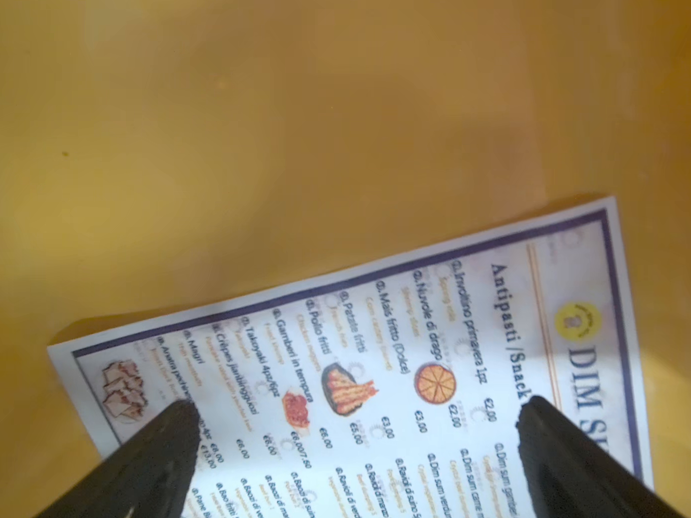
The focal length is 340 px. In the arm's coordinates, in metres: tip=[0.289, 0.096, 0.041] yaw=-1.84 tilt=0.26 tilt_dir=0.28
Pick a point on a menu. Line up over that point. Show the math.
Menu: at (360, 378)
Where the gripper would land: (370, 365)
Gap right in the picture: about -0.004 m
Gap up in the picture: about -0.005 m
Picture right, in the arm's axes = (cos(yaw), sin(yaw)) = (cos(-1.84), sin(-1.84)) = (-0.266, -0.964)
Picture up, in the arm's axes = (-sin(yaw), cos(yaw)) = (0.964, -0.266)
Move = gap right * picture right + gap up * picture up = -0.004 * (-0.266, -0.964) + (-0.005) * (0.964, -0.266) = (-0.004, 0.005) m
New position = tip + move = (0.289, 0.096) + (-0.004, 0.005) = (0.285, 0.101) m
Length of the move = sqrt((-0.004)^2 + 0.005^2) = 0.006 m
Lined up before moving (within 0.02 m)? 0.006 < 0.02, so yes
